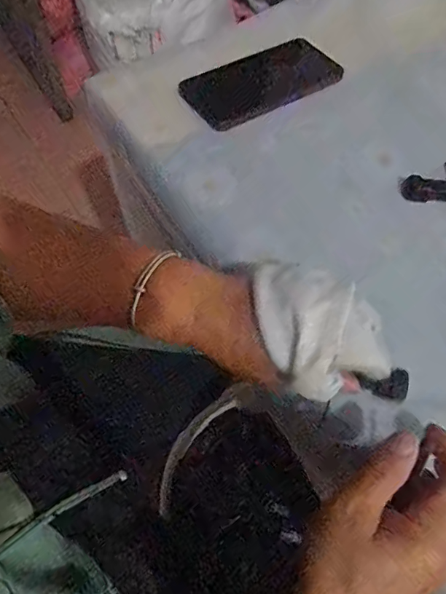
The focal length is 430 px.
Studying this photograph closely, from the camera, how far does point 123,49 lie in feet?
3.187

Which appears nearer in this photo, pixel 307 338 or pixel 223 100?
pixel 307 338

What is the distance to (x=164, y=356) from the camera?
0.978 feet

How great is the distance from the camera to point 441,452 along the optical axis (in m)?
0.247

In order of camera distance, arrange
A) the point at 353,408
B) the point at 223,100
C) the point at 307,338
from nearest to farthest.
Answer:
the point at 307,338
the point at 353,408
the point at 223,100

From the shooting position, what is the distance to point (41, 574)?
22.0cm

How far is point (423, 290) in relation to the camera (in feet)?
1.141

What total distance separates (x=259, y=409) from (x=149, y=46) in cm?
96.1

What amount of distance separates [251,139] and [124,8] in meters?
0.748

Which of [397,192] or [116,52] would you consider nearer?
[397,192]

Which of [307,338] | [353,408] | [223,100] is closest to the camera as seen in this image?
[307,338]

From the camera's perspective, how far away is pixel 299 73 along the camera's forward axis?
460 mm

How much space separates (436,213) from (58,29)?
3.759ft

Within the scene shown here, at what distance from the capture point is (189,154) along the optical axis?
398 millimetres

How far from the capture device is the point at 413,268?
35.9 centimetres

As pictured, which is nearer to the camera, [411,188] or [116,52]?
[411,188]

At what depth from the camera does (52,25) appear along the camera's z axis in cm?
111.1

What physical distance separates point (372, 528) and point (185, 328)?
0.509 feet

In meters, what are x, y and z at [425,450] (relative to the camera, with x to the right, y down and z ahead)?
(0.117, 0.089, 0.249)

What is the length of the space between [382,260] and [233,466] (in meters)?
0.206

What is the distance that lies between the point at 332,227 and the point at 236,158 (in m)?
0.112

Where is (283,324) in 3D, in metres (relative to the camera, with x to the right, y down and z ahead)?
(0.036, 0.016, 0.256)

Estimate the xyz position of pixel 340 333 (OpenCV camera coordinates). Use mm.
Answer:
(69, 21, 252)
